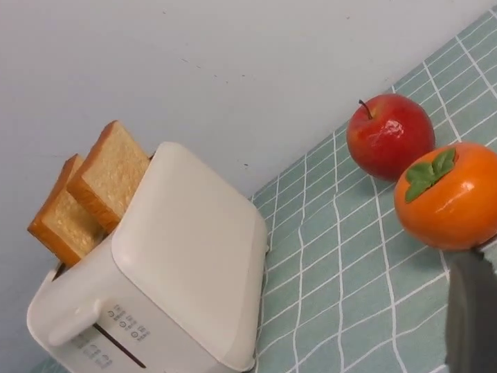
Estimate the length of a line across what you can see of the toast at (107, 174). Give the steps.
Actual size ≈ 5.3 cm
Opposite edges: (85, 159), (134, 192)
Size in the image = √((134 − 85)² + (192 − 159)²) = 59 px
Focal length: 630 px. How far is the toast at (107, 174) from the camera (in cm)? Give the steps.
Distance from the camera = focal length × actual size ÷ size in the image = 630 × 5.3 ÷ 59 = 56.6 cm
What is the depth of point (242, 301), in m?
0.56
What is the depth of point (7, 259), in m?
0.91
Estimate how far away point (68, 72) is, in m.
0.78
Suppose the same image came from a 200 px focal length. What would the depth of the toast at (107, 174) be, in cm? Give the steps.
Distance from the camera = focal length × actual size ÷ size in the image = 200 × 5.3 ÷ 59 = 18.0 cm
